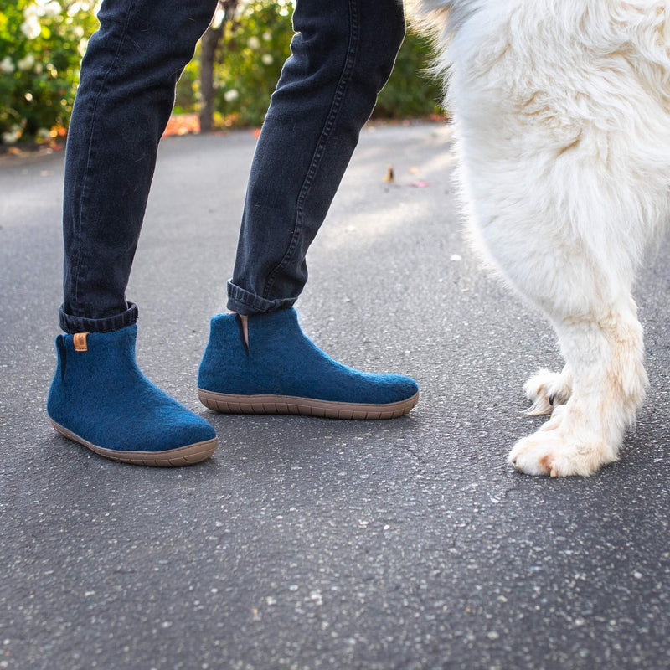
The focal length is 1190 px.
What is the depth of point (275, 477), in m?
1.412
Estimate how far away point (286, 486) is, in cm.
139.1
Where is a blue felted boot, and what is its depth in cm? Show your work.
Pixel: (290, 373)
Edges: (204, 353), (415, 404)
Span in the image = sqrt((415 - 204)^2 + (404 - 353)^2) = 217 px
Real span: about 28.7 cm
Depth = focal length * real span / span in the image = 1190 * 28.7 / 217 = 157.4 cm
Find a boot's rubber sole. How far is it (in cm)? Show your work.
Pixel: (301, 405)
Edges: (201, 400), (409, 410)
Span in the image = sqrt((409 - 201)^2 + (410 - 400)^2) = 208 px
Real span: about 27.7 cm
Depth = focal length * real span / span in the image = 1190 * 27.7 / 208 = 158.5 cm
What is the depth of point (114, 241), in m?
1.419
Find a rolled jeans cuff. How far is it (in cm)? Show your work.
Pixel: (98, 323)
Edges: (60, 326), (136, 317)
Span in the image = sqrt((136 - 60)^2 + (326 - 317)^2) = 77 px
Real span: about 9.3 cm
Depth = focal length * real span / span in the image = 1190 * 9.3 / 77 = 143.7 cm
